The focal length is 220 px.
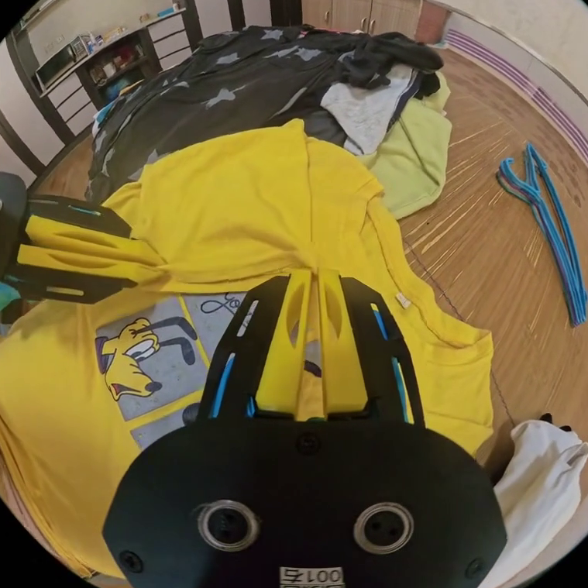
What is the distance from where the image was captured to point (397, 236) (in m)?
0.21

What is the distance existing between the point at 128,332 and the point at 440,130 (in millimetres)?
456

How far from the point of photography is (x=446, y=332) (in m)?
0.18

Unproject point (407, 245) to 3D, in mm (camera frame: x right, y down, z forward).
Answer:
(129, -54, 221)

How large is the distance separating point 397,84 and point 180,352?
0.44 meters

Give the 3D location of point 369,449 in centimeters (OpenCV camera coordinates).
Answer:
(1.8, 3.9, 4.5)

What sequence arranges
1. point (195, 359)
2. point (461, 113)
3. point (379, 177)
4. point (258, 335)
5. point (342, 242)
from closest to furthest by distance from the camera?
point (258, 335) → point (195, 359) → point (342, 242) → point (379, 177) → point (461, 113)

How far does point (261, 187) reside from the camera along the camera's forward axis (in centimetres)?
19.1

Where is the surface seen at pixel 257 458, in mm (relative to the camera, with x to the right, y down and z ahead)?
(-9, 40, 45)

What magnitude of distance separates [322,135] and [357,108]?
7.1 cm

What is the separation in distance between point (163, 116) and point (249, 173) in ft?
0.75

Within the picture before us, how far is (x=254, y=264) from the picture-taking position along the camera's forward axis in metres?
0.18

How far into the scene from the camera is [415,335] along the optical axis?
0.19 meters

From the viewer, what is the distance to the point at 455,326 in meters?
0.19

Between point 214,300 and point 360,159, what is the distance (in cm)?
24.2

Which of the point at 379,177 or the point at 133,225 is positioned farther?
the point at 379,177

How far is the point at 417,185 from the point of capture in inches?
9.20

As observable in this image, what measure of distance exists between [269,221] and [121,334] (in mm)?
172

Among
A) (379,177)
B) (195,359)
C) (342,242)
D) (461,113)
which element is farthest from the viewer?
(461,113)

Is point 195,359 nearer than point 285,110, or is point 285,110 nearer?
point 195,359

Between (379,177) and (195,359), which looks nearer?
(195,359)

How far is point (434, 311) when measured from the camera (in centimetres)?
19.3

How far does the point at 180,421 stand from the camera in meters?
0.15
